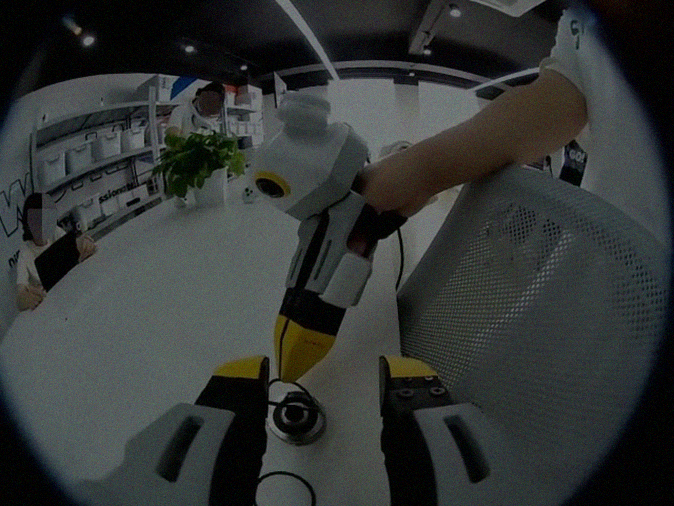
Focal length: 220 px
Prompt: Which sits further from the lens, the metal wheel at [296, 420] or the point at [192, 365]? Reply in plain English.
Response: The point at [192, 365] lies farther out.

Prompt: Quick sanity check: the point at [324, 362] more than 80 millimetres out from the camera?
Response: Yes.

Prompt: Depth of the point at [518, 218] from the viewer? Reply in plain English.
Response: Looks like 137 millimetres.

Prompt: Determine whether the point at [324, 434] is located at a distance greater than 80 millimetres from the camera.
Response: Yes.

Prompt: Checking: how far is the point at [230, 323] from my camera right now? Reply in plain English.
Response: The point at [230, 323] sits about 228 millimetres away.

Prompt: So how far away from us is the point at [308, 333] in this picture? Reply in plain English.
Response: The depth is 140 millimetres.

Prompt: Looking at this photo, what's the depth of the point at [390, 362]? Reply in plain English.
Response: The point at [390, 362] sits about 102 millimetres away.

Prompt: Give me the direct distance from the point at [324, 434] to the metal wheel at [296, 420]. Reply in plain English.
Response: 27 millimetres or so.

